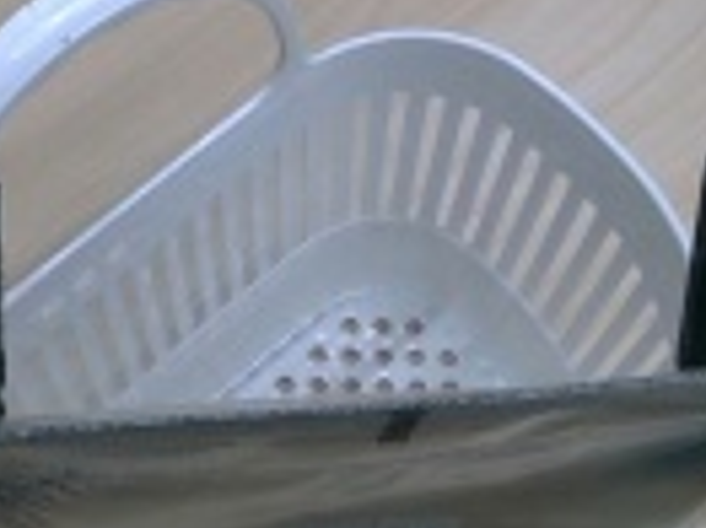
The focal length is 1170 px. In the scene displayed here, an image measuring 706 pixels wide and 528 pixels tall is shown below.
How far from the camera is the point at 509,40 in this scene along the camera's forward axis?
14.37 inches

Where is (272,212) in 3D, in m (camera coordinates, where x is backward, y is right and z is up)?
(-0.267, -0.019, 0.012)

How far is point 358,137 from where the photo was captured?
262 mm

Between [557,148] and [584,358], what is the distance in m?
0.06

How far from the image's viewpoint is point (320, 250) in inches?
11.70

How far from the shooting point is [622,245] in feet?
0.79

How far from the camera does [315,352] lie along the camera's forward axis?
0.31 meters

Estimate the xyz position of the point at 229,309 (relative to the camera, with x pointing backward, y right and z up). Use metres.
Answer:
(-0.286, -0.031, -0.011)

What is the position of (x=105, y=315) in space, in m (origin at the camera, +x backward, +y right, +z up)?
(-0.238, -0.051, -0.010)

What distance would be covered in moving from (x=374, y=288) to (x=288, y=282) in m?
0.03

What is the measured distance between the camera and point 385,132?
10.29 inches

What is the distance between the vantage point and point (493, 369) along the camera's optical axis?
0.31 metres

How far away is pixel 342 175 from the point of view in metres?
0.28

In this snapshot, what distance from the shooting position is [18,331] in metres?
0.21
